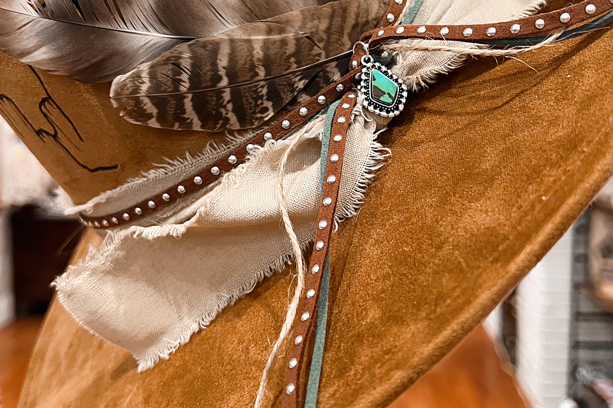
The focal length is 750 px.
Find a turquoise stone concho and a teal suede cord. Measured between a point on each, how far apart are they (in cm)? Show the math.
Turquoise stone concho: at (381, 89), depth ≈ 29.0 cm
Teal suede cord: at (323, 311), depth ≈ 27.7 cm
Difference in the image plane ≈ 8.5 cm
Depth difference = 29.0 - 27.7 = 1.3 cm
Distance = √(difference in the image plane² + depth difference²) = √(8.5² + 1.3²) = 8.6 cm
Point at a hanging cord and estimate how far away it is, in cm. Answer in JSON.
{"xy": [284, 328], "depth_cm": 27.3}
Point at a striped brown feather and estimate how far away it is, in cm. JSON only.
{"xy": [247, 69], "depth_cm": 29.5}
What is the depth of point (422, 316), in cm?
26.4
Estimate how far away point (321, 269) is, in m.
0.278
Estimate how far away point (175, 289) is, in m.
0.322
